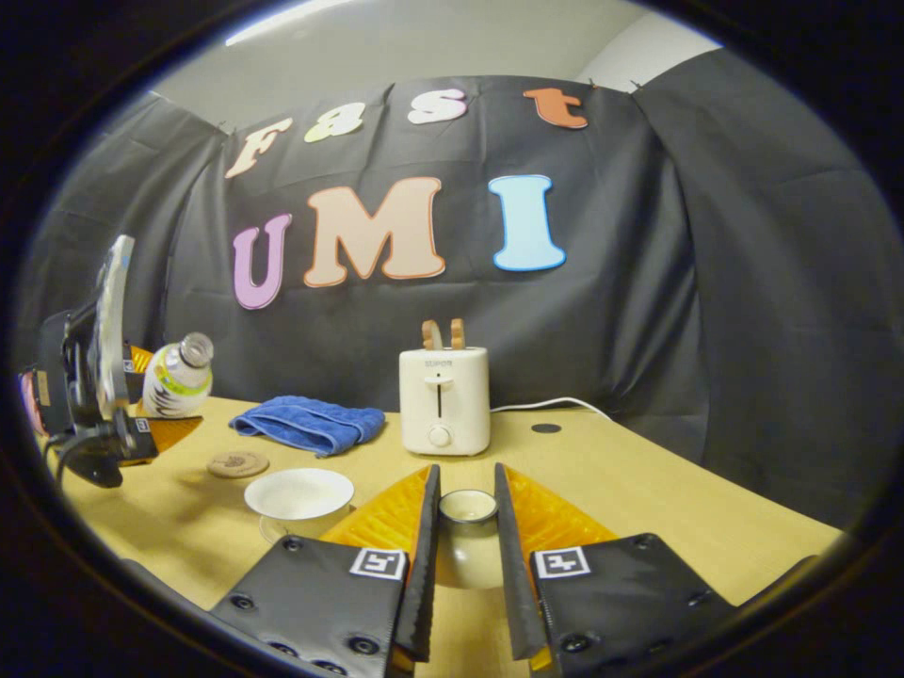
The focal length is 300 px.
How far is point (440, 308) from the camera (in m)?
0.692
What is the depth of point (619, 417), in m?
0.638
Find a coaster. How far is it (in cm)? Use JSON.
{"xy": [237, 463], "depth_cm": 28.8}
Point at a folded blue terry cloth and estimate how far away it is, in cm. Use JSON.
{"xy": [310, 423], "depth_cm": 42.5}
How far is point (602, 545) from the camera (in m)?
0.062
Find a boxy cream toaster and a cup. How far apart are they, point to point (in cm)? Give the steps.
Boxy cream toaster: pixel (443, 400), depth ≈ 40.1 cm
Cup: pixel (466, 537), depth ≈ 9.8 cm
Gap in the image plane ≈ 3.4 cm
Depth gap = 40.1 − 9.8 = 30.3 cm
Straight-line distance = √(gap in the image plane² + depth gap²) = √(3.4² + 30.3²) = 30.5 cm
